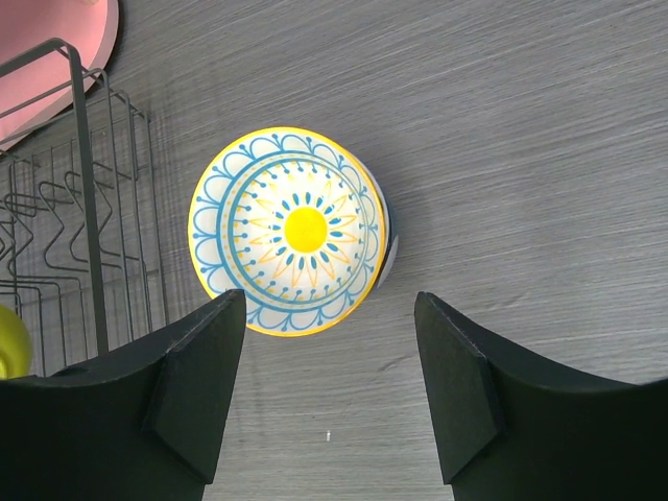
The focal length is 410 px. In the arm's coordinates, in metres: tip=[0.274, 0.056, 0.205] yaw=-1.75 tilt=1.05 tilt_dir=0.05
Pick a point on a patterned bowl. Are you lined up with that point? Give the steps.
Patterned bowl: at (288, 227)
Spot straight below the gripper: (419, 302)
Gap right in the picture ≈ -0.074 m
Gap up in the picture ≈ 0.051 m
Picture right, in the arm's axes = (cos(yaw), sin(yaw)) = (cos(-1.75), sin(-1.75)) = (-0.178, -0.984)
Picture up, in the arm's axes = (-sin(yaw), cos(yaw)) = (0.984, -0.178)
Move = gap right · picture right + gap up · picture up = -0.074 · (-0.178, -0.984) + 0.051 · (0.984, -0.178) = (0.063, 0.064) m
Target = tip + move = (0.274, 0.056) + (0.063, 0.064) = (0.337, 0.120) m
Distance to move = √(0.063² + 0.064²) = 0.090 m
Lined up (within 0.02 m)? 0.090 ≥ 0.02, so no
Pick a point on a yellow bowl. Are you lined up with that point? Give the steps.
Yellow bowl: at (15, 338)
Spot straight below the gripper: (419, 302)
Gap right in the picture ≈ -0.300 m
Gap up in the picture ≈ -0.032 m
Picture right, in the arm's axes = (cos(yaw), sin(yaw)) = (cos(-1.75), sin(-1.75)) = (-0.178, -0.984)
Picture up, in the arm's axes = (-sin(yaw), cos(yaw)) = (0.984, -0.178)
Move = gap right · picture right + gap up · picture up = -0.300 · (-0.178, -0.984) + (-0.032) · (0.984, -0.178) = (0.022, 0.301) m
Target = tip + move = (0.274, 0.056) + (0.022, 0.301) = (0.296, 0.357) m
Distance to move = √(0.022² + 0.301²) = 0.302 m
Lined up (within 0.02 m)? 0.302 ≥ 0.02, so no
